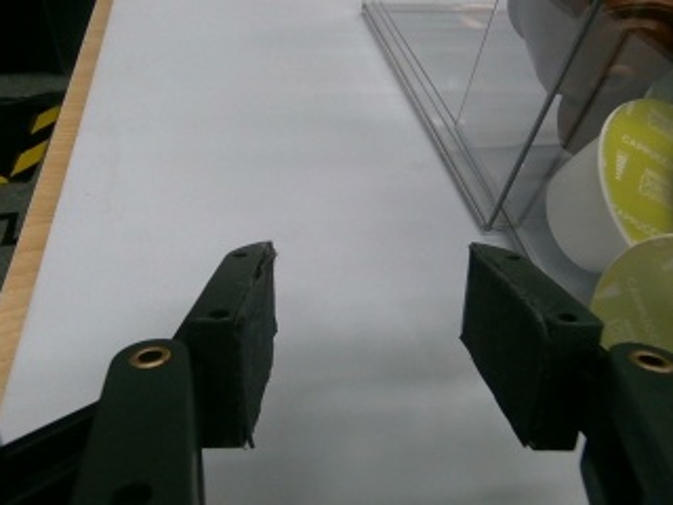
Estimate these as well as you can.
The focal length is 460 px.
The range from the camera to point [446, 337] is 20 cm.
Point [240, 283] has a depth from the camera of 9 cm.
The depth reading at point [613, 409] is 7 cm.
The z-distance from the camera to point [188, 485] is 5 cm.
